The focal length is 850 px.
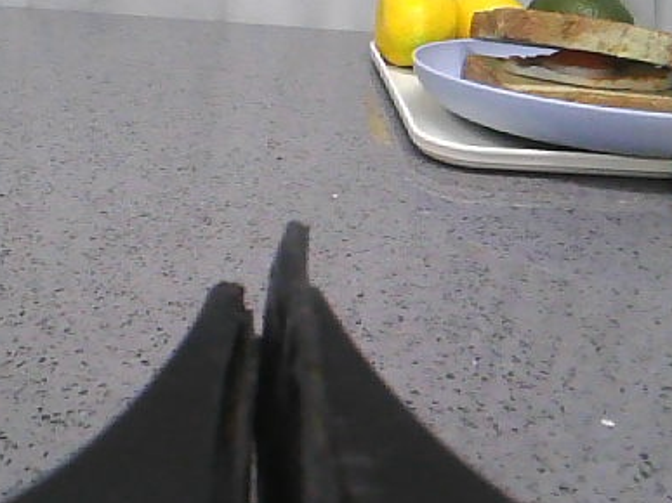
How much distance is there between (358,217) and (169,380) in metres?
0.31

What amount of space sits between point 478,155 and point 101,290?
23.1cm

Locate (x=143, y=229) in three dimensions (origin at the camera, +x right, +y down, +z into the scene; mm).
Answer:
(-84, -9, 368)

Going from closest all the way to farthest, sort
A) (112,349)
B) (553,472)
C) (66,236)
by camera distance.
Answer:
(553,472) < (112,349) < (66,236)

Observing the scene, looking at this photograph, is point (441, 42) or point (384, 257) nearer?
point (384, 257)

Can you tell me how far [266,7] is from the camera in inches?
30.14

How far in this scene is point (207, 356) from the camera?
100 millimetres

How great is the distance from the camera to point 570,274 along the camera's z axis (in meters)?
0.37

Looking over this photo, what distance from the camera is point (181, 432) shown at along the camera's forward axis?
0.08 metres

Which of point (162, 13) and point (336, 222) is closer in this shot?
point (336, 222)

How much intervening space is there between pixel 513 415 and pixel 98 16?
594 mm

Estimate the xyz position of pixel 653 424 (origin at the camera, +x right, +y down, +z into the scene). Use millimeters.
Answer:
(100, 53, 287)

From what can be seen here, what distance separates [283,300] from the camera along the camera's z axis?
0.383 feet

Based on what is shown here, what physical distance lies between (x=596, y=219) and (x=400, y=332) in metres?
0.16

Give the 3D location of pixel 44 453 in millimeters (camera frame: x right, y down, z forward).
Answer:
(-81, 56, 240)

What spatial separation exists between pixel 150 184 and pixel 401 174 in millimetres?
136

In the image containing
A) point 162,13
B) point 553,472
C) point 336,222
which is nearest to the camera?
point 553,472

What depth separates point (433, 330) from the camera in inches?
12.67

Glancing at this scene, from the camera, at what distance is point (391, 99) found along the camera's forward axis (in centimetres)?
58.6

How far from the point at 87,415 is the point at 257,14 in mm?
578

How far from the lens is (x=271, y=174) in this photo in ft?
1.45

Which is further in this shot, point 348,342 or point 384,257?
point 384,257

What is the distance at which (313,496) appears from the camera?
78mm
